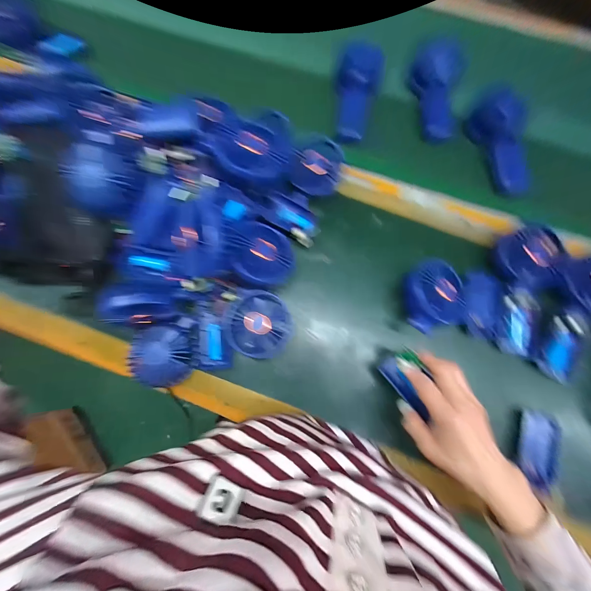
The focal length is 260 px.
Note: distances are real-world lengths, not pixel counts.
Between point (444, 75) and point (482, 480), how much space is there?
60.2 cm

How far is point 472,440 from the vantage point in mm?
252

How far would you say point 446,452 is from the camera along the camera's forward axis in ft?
0.851

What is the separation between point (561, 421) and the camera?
37.6cm

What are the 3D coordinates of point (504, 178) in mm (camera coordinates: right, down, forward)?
(356, -199, 437)

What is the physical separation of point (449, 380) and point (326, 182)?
12.18 inches

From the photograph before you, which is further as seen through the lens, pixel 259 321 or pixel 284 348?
pixel 284 348

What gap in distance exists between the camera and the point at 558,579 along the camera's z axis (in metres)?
0.217

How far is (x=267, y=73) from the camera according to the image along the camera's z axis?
577 millimetres

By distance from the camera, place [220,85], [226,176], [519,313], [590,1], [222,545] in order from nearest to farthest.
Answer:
1. [222,545]
2. [226,176]
3. [519,313]
4. [220,85]
5. [590,1]

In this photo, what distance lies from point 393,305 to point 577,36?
100.2cm

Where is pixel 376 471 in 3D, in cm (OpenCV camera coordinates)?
(7.5, 16.2, 23.6)

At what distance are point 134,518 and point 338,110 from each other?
57.7 centimetres

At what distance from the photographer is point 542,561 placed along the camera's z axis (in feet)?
0.735

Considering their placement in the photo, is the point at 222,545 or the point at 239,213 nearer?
the point at 222,545

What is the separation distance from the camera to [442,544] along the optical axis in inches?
7.84

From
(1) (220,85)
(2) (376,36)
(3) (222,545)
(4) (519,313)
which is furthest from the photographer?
(1) (220,85)

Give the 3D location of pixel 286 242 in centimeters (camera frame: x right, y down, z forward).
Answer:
(-1.3, -7.4, 36.0)

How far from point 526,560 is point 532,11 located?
1.318 metres

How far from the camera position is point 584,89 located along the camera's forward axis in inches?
27.59

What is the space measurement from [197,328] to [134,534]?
0.243 meters

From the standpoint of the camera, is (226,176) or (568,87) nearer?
(226,176)

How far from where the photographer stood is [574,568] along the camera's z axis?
219mm
